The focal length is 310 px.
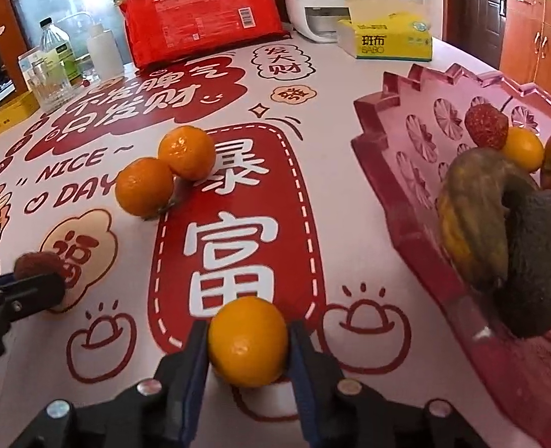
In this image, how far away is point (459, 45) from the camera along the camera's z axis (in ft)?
7.75

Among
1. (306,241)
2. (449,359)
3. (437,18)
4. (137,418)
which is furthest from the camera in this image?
(437,18)

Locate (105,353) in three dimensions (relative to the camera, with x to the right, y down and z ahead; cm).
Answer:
(-8.4, 6.4, 12.7)

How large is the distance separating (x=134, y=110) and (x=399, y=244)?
1.238 feet

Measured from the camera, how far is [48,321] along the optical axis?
0.14m

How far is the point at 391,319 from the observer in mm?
131

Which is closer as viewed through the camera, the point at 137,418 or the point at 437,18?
the point at 137,418

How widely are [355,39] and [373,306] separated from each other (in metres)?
0.40

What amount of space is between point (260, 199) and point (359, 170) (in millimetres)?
74

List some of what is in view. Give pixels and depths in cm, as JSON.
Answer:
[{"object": "pink plastic fruit tray", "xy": [403, 184], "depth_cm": 9.5}]

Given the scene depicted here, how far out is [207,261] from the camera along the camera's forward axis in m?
0.16

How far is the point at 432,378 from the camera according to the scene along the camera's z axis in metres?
0.11

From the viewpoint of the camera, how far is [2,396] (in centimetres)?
10.3

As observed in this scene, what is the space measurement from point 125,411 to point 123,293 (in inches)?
4.21

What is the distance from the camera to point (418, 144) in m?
0.15

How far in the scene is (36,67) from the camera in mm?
489

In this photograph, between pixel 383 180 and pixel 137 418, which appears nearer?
pixel 137 418

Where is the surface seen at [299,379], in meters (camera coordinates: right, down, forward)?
(0.008, 0.046, 0.083)
